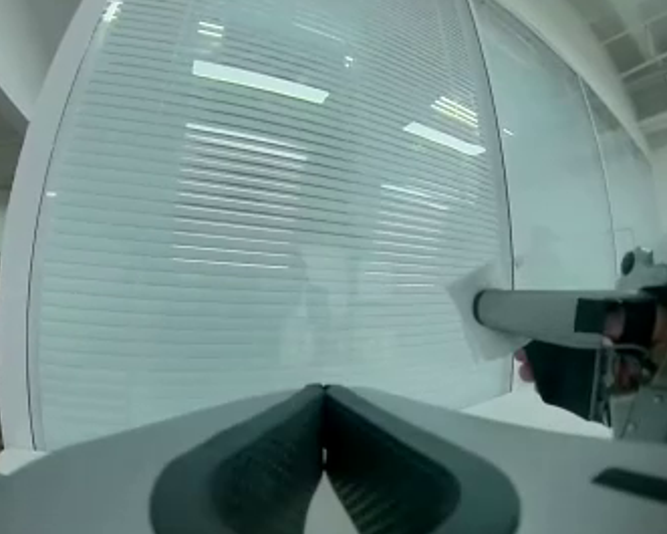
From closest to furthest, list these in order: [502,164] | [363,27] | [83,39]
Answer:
1. [83,39]
2. [363,27]
3. [502,164]

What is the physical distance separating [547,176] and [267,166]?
990 mm

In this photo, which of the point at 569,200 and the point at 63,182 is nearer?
the point at 63,182

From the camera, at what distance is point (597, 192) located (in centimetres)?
117.8

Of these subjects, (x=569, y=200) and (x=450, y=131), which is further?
(x=569, y=200)

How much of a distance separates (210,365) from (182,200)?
0.270m

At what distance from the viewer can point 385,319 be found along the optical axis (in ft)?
1.994

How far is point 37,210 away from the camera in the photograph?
1.105ft

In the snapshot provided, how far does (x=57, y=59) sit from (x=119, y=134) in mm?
194

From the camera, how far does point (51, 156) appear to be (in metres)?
0.346

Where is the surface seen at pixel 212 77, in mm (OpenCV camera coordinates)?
(-221, -345, 468)

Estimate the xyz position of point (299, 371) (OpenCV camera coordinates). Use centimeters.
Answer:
(-5.9, 18.5, 52.5)

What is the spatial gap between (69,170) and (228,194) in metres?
0.264

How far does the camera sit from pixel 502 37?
3.073 ft

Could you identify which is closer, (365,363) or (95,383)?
(95,383)

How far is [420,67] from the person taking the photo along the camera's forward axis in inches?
27.58

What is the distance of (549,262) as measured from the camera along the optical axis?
88.7 centimetres

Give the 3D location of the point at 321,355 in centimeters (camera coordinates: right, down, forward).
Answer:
(-2.1, 16.1, 54.4)

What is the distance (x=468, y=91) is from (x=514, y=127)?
0.733 ft

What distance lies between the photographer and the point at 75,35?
0.340 meters

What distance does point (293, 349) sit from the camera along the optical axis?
0.522 m

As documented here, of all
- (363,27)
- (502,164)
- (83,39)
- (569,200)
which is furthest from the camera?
(569,200)

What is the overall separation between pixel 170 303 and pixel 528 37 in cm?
174.2
